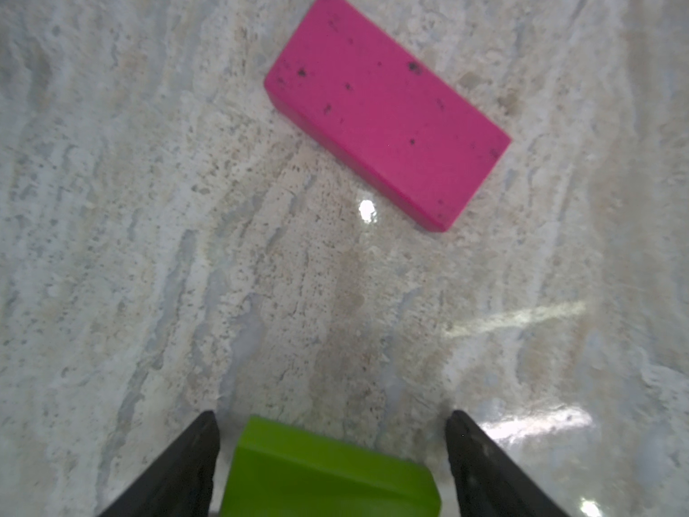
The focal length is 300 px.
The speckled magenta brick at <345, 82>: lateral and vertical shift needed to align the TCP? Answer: 0.1 in right and 3.5 in up.
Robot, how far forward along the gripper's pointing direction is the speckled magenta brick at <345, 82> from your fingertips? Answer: ~1.0 in.
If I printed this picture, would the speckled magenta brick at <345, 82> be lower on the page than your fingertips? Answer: No.
